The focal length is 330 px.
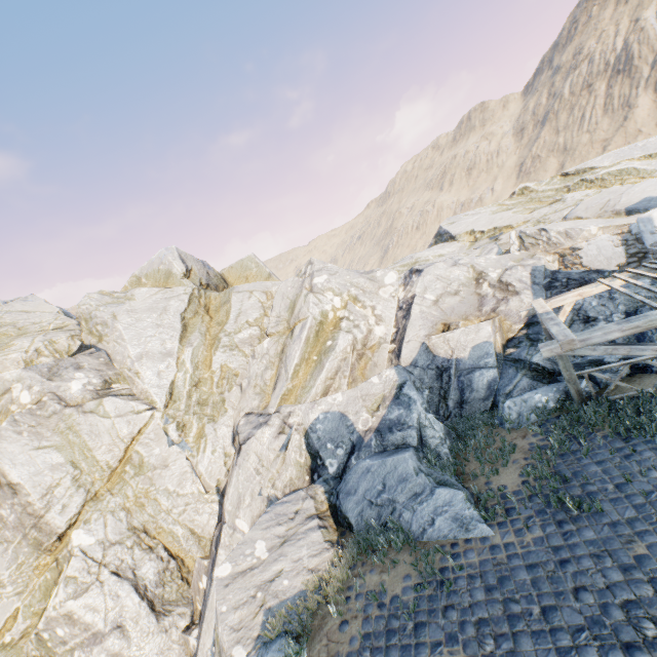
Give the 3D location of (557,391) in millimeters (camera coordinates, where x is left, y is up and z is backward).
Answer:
(-6482, -1784, -9281)

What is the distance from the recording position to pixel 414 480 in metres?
8.10

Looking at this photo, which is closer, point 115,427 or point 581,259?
point 581,259

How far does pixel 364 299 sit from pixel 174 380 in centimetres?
995

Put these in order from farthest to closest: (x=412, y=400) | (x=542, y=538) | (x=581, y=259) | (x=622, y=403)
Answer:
(x=581, y=259) > (x=412, y=400) > (x=622, y=403) > (x=542, y=538)

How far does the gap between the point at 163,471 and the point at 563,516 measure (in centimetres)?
1433

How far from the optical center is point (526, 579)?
538 cm

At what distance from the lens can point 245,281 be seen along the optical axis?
25172 mm

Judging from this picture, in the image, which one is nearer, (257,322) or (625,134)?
(257,322)

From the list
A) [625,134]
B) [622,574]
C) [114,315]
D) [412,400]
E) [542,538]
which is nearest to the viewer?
[622,574]

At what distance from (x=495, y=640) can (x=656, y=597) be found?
2.22m

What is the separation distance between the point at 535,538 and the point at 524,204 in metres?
22.1

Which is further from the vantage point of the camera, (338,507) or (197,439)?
(197,439)

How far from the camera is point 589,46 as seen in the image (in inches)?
2317

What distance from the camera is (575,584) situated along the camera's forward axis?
500cm

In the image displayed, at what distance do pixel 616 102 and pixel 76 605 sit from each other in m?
76.9

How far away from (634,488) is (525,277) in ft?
29.4

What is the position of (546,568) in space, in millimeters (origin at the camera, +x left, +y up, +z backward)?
(-3582, -3936, -5395)

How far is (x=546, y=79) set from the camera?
73688 mm

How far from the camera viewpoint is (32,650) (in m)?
12.5

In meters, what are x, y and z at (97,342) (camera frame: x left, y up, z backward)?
(12.77, -0.76, -18.12)

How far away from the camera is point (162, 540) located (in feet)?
44.5

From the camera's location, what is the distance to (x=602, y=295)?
1016 cm
